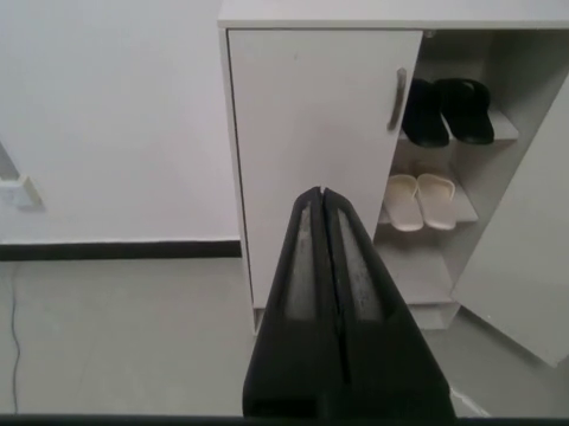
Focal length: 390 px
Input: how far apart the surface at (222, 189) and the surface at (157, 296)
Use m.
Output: It's about 0.323 meters.
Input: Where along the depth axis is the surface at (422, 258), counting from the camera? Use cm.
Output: 90.2 centimeters from the camera.
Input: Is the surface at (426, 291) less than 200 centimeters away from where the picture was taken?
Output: yes
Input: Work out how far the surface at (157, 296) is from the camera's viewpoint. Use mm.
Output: Maybe 968 millimeters.
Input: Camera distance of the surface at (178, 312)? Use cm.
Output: I'd estimate 93.9 centimeters.
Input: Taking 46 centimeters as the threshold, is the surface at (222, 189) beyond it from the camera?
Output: yes
